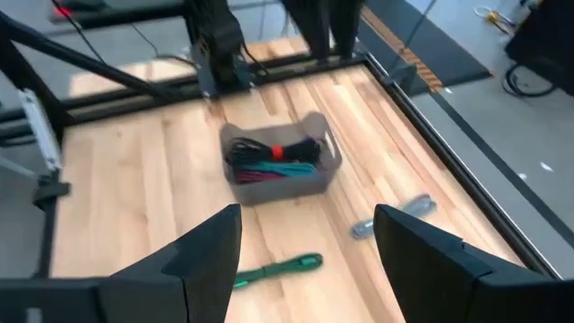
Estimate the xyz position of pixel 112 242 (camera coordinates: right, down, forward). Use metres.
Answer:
(-0.289, 0.134, 0.488)

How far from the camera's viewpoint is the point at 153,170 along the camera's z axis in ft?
1.886

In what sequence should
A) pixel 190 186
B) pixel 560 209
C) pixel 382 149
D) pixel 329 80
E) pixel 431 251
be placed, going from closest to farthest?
pixel 431 251 < pixel 190 186 < pixel 382 149 < pixel 329 80 < pixel 560 209

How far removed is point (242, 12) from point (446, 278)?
2.809 metres

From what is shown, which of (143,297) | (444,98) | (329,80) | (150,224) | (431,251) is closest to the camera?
(143,297)

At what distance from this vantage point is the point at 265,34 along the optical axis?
2320 mm

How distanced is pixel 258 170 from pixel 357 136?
0.794 ft

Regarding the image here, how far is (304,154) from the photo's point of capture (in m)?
0.547

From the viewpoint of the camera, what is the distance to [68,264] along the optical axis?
464 mm

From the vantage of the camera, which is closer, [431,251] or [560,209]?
[431,251]

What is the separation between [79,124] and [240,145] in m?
0.378

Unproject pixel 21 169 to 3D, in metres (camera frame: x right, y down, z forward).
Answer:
(-1.325, 0.041, 1.468)

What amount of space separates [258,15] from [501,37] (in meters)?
2.006

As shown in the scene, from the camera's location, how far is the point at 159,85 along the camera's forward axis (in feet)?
2.190

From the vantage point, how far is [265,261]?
47.8cm

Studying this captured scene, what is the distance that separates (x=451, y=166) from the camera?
59.6 cm

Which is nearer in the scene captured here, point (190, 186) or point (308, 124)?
point (190, 186)

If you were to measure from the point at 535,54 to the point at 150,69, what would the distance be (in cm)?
256.2

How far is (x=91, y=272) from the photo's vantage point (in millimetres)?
458

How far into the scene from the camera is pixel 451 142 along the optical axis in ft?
5.795

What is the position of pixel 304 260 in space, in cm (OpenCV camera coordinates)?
(2.7, 15.6, 46.9)

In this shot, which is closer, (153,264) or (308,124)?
(153,264)

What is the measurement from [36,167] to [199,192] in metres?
1.487
